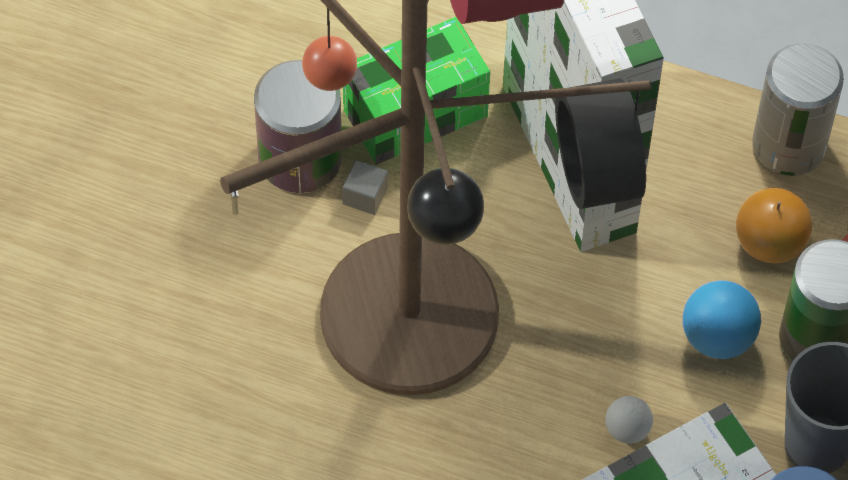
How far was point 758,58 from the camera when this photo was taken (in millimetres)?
3506

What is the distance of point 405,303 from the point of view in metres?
2.529

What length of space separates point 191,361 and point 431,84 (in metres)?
0.318

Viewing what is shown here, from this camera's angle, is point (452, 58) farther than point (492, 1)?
Yes

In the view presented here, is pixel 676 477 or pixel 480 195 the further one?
pixel 676 477

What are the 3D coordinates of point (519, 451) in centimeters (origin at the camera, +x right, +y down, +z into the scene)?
(8.0, 17.8, 250.8)

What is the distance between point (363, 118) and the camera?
2.609 m

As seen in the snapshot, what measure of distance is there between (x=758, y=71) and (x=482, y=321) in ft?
3.416

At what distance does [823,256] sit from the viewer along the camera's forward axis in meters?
2.462

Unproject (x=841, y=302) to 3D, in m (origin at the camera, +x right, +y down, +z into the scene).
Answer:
(0.342, 0.051, 2.442)

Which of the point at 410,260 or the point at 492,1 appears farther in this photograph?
the point at 410,260

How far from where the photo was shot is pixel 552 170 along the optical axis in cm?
260.2

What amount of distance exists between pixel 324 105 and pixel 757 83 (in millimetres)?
1063

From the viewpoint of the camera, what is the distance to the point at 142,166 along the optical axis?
2.637 m

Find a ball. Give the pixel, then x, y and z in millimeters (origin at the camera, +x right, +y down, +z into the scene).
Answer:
(629,419), at (171, 149, 2481)

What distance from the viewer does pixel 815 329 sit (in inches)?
97.62

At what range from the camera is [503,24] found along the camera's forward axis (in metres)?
2.713

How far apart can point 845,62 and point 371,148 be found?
1.039 metres
